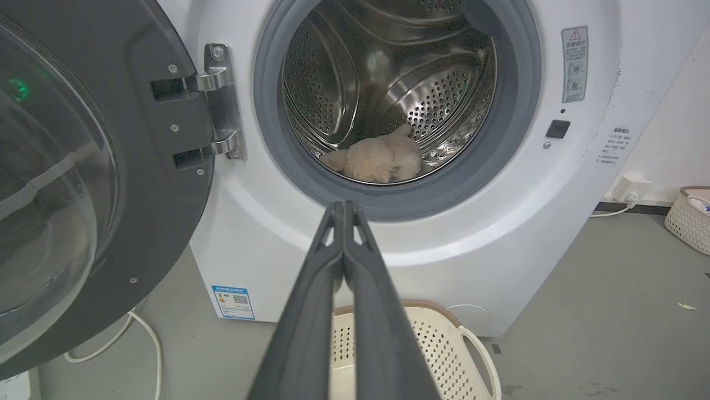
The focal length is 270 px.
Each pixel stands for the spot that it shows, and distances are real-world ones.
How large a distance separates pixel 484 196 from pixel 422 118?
38.5 cm

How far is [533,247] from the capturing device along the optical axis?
16.26 inches

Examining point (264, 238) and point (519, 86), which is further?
point (264, 238)

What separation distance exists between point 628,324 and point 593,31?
758 mm

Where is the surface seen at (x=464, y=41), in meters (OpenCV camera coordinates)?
(0.267, -0.356, 0.619)

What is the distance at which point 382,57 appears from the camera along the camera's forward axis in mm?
643

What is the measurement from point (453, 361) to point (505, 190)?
1.019 feet

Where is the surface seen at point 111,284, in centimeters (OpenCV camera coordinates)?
(-27.3, 10.4, 30.1)

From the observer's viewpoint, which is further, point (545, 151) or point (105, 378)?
point (105, 378)

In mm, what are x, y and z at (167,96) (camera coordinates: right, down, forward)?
(-183, -98, 268)

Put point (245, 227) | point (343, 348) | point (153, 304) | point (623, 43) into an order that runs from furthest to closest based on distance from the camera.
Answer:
1. point (153, 304)
2. point (343, 348)
3. point (245, 227)
4. point (623, 43)

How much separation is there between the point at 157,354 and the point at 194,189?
44.6 centimetres

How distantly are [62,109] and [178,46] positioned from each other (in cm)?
11.1

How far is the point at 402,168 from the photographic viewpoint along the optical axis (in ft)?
1.681

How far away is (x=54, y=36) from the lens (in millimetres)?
190

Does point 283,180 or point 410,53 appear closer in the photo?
point 283,180

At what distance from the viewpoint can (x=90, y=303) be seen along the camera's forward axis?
0.957 feet

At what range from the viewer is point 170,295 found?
2.119 feet

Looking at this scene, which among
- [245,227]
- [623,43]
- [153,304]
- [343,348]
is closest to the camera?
[623,43]

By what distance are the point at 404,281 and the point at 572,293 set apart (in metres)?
0.571

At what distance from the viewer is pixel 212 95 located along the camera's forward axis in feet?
1.040

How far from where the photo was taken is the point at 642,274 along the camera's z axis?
758 millimetres

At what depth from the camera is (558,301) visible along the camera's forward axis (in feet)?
2.248
